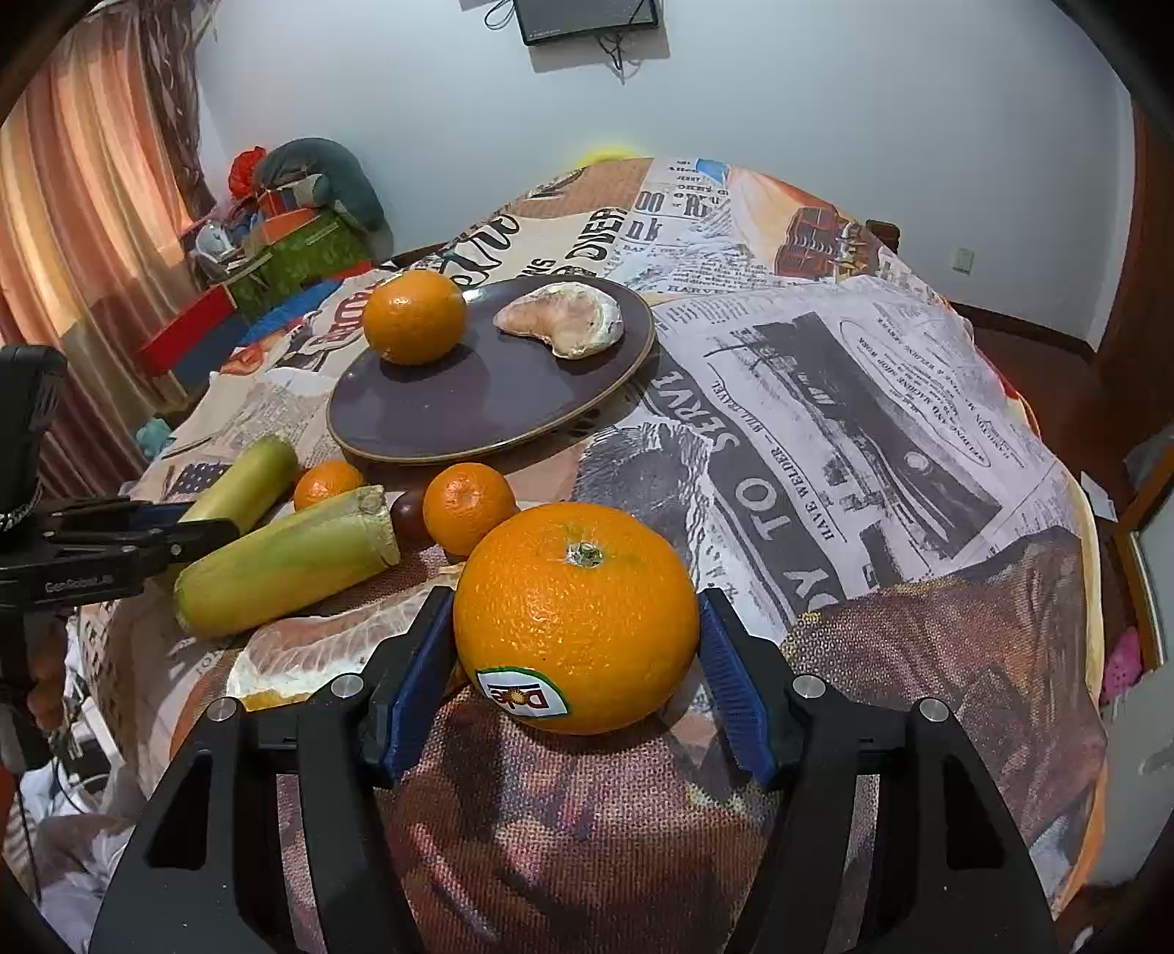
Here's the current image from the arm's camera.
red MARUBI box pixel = not in frame
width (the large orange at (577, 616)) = 5.8 centimetres
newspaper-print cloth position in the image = (843, 410)
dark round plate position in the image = (469, 410)
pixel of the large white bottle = can't see any large white bottle
